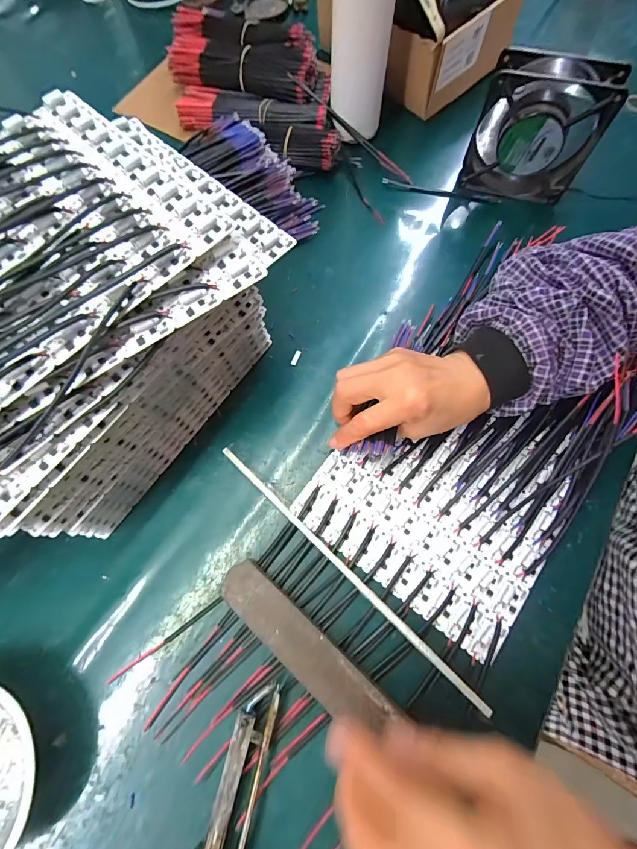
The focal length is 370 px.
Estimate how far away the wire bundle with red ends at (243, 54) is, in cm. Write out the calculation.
Opposite edges: (168, 49), (316, 70)
True size ≈ 19.7 cm
Size in pixels = sqrt((316 - 168)^2 + (70 - 49)^2) = 149 px
Depth = focal length * true size / size in pixels = 370 * 19.7 / 149 = 48.9 cm
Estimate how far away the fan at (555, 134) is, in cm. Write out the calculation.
Opposite edges: (573, 54), (521, 200)
True size ≈ 16.7 cm
Size in pixels = sqrt((573 - 521)^2 + (200 - 54)^2) = 155 px
Depth = focal length * true size / size in pixels = 370 * 16.7 / 155 = 39.9 cm
